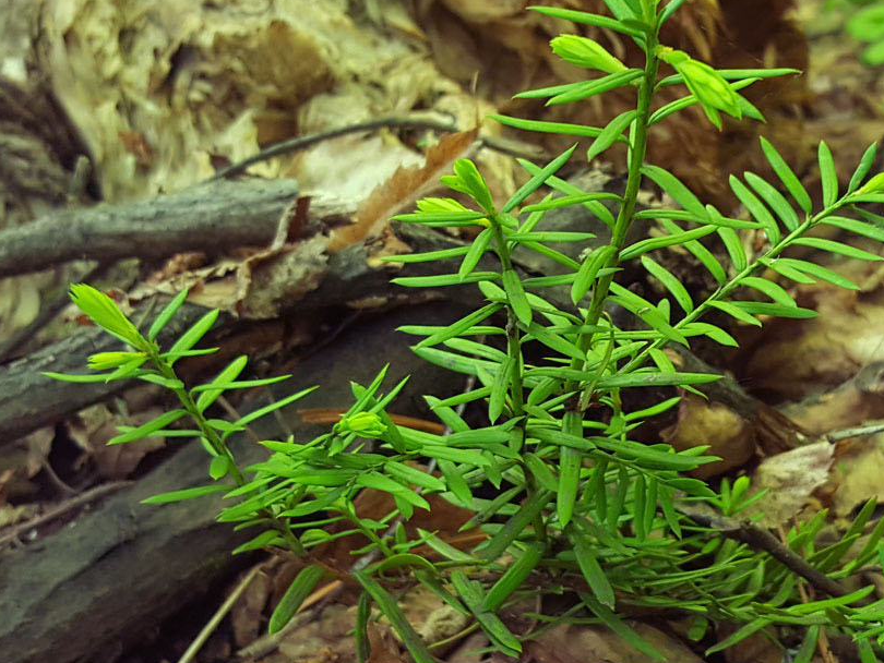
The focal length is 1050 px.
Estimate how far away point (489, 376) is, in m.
0.180
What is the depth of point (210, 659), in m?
0.260
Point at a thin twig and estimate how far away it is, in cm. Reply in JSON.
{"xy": [326, 135], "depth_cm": 31.2}
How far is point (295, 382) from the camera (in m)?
0.265
